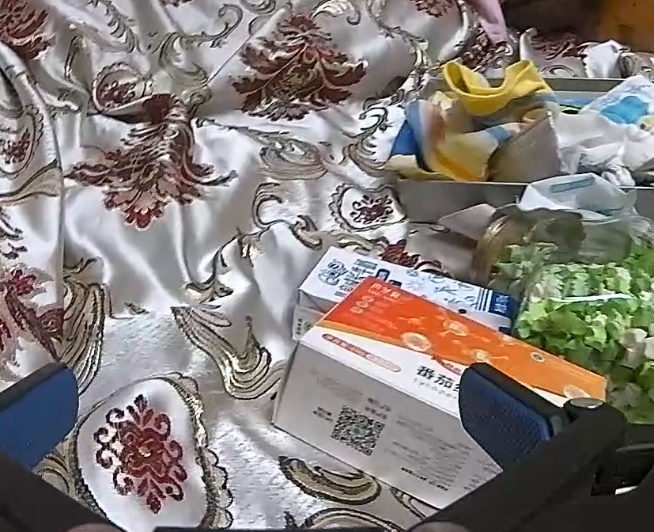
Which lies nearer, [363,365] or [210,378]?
[363,365]

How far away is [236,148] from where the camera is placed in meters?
0.484

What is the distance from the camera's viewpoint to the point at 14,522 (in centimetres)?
6.1

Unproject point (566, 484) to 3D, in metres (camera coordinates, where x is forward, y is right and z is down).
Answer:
(0.076, 0.034, 0.031)

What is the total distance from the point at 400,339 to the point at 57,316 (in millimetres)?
154

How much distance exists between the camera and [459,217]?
0.403m

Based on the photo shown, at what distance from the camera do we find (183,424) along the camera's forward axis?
0.211 m

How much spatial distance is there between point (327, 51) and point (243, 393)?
0.487 metres

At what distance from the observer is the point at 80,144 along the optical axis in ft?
1.527

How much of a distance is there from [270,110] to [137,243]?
331mm

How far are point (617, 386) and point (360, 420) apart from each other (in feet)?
0.467

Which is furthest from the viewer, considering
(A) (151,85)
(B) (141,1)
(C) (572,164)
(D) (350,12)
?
(D) (350,12)

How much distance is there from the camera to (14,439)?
10.3cm

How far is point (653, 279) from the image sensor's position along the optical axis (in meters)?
0.307

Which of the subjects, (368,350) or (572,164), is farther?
(572,164)

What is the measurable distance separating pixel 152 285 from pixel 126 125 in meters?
0.237

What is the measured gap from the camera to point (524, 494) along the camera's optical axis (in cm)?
7.3

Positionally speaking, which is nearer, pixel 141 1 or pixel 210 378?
pixel 210 378

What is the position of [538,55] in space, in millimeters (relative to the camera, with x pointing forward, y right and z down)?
(761, 303, -290)

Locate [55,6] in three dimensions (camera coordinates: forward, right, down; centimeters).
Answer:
(53.2, -28.1, -27.1)

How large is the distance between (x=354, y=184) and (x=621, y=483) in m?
0.404

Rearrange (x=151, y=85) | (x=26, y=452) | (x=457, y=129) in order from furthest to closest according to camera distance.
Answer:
(x=151, y=85)
(x=457, y=129)
(x=26, y=452)

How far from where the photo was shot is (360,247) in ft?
1.264
